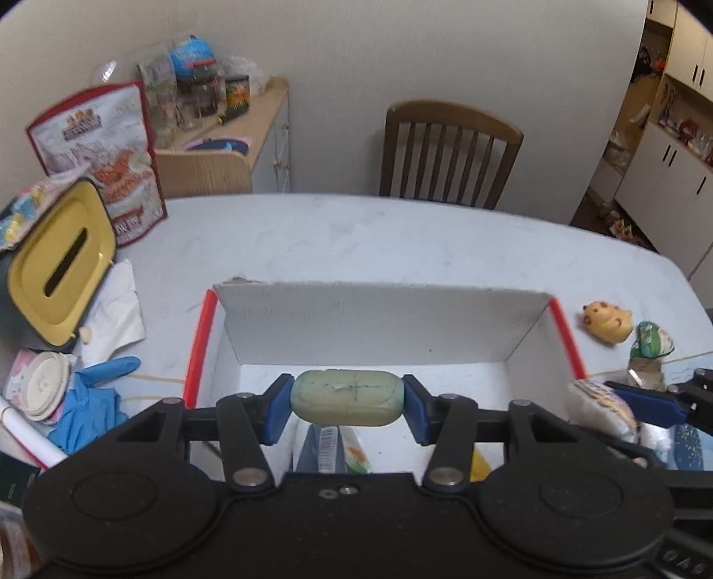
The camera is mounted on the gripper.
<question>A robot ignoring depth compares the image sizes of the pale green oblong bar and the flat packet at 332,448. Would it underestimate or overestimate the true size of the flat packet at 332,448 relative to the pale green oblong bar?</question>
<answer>underestimate</answer>
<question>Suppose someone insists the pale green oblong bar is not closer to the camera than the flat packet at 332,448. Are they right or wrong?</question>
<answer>wrong</answer>
